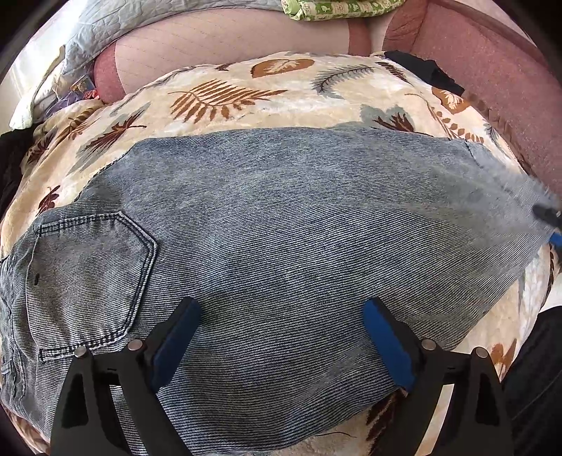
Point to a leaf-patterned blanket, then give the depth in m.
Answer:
[225, 98], 0.234 m

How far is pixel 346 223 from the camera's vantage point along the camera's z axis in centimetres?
11.9

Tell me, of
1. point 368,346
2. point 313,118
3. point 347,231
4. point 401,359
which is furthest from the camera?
point 313,118

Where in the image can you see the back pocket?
[91,281]

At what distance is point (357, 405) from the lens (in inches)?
2.76

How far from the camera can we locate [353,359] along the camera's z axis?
85 mm

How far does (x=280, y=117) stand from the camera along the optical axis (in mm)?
204

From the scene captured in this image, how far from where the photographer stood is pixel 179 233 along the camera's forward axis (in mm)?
123

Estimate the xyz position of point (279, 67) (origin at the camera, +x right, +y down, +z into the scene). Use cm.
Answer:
(-0.2, -31.9, 30.2)

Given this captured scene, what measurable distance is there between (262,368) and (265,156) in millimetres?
135

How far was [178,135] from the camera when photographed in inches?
7.71

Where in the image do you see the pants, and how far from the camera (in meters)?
[281, 225], 0.122 meters

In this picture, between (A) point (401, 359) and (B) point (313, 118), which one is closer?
(A) point (401, 359)

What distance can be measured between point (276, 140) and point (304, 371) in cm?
15.4

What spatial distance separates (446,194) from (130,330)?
0.241 metres

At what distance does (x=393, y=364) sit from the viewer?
6.4 centimetres

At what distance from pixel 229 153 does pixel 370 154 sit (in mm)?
110

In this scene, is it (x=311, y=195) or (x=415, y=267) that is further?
(x=311, y=195)

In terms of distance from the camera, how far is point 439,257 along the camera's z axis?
0.346 feet

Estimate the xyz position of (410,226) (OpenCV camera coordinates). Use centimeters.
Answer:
(8.0, -0.9, 11.5)
